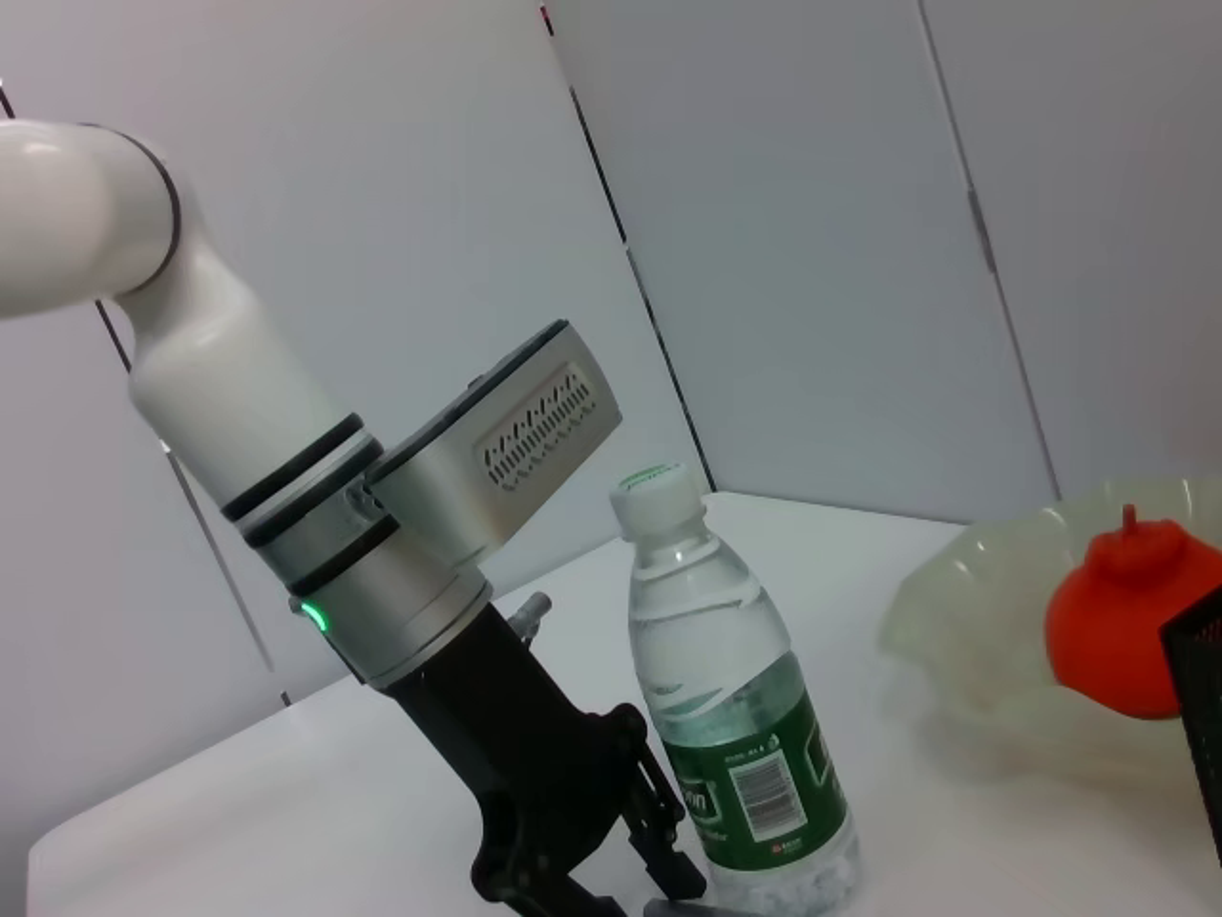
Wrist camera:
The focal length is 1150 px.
the bottle cap at [655, 497] grasp width (millimetres) = 32
closest between the bottle cap at [655, 497] and the fruit plate = bottle cap
